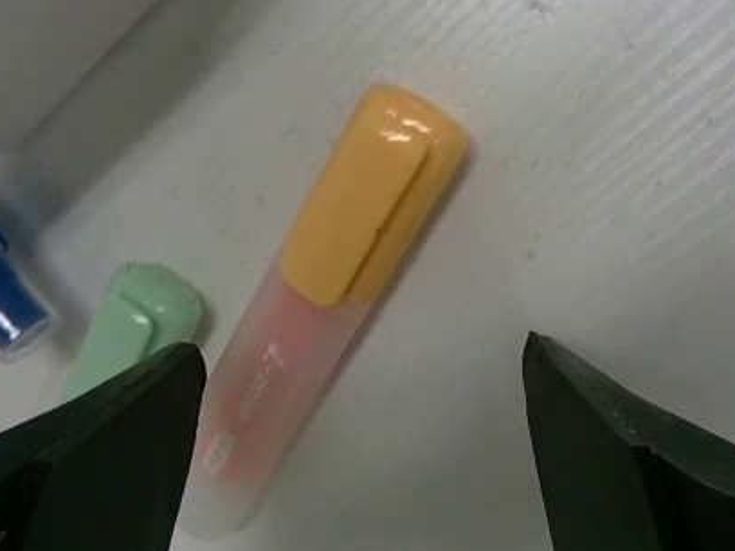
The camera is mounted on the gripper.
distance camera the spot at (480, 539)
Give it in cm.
16.3 cm

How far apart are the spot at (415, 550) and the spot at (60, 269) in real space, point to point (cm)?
11.4 cm

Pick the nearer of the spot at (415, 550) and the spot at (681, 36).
the spot at (681, 36)

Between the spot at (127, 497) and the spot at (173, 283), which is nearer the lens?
the spot at (127, 497)

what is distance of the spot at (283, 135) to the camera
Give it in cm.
15.8 cm

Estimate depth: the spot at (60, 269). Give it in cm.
18.5 cm

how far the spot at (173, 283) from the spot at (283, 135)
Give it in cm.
4.4 cm

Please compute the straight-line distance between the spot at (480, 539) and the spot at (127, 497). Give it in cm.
8.8 cm

